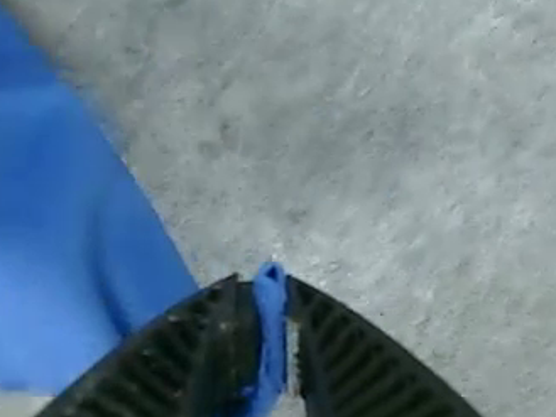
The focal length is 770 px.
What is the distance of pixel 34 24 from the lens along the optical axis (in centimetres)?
21.6

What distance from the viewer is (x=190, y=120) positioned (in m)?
0.227

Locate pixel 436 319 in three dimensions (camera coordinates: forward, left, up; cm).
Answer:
(25.6, -5.3, -3.8)

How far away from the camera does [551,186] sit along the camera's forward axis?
0.793ft

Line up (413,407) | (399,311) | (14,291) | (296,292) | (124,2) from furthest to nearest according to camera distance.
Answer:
(399,311), (124,2), (14,291), (296,292), (413,407)

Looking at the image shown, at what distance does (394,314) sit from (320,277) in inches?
1.14

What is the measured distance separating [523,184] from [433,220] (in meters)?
0.031

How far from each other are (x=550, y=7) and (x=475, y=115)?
0.124 ft

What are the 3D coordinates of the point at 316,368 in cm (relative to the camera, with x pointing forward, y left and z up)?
(11.3, -0.6, -2.4)

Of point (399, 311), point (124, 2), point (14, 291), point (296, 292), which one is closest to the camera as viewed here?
point (296, 292)

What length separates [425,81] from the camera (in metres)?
0.227

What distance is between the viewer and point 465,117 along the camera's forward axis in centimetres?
23.2

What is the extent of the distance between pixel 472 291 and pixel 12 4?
0.542ft

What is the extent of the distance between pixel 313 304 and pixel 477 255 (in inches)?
5.28

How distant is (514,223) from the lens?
0.245 metres

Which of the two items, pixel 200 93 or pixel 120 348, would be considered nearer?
pixel 120 348

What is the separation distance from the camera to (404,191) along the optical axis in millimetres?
239

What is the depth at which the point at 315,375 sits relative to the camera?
4.42 inches

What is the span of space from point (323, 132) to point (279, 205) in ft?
0.088

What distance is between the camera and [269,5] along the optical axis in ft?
0.713

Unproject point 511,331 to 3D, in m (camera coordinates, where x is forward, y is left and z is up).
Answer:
(0.260, -0.080, -0.042)

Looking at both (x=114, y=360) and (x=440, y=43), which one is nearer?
(x=114, y=360)

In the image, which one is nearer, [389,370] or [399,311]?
[389,370]
